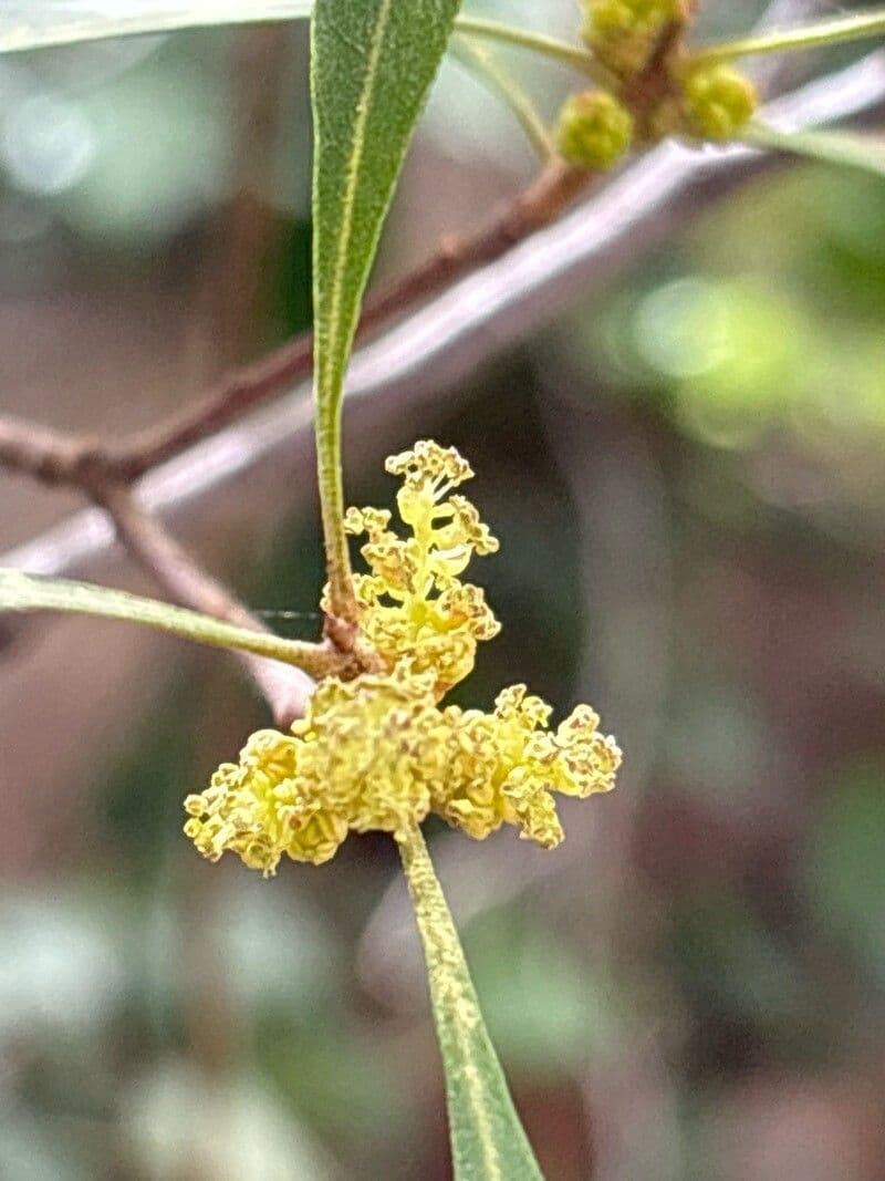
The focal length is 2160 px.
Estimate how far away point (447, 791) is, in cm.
6.0
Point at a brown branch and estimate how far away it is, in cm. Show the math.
Pixel: (373, 318)
Opposite edges: (115, 470), (589, 176)
Span in pixels = √((589 − 115)² + (470 − 176)²) = 558 px
Real span ≈ 2.3 cm
Distance from the camera = focal length × real span ÷ span in pixels = 2160 × 2.3 ÷ 558 = 8.9 cm
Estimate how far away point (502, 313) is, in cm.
11.3
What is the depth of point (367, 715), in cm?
5.8
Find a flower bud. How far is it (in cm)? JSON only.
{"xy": [594, 130], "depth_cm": 7.6}
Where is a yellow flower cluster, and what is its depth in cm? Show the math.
Pixel: (404, 716)
Opposite edges: (266, 876), (496, 542)
Span in pixels = √((496 − 266)² + (876 − 542)²) = 406 px
Real span ≈ 1.1 cm
Distance from the camera = focal length × real span ÷ span in pixels = 2160 × 1.1 ÷ 406 = 5.9 cm
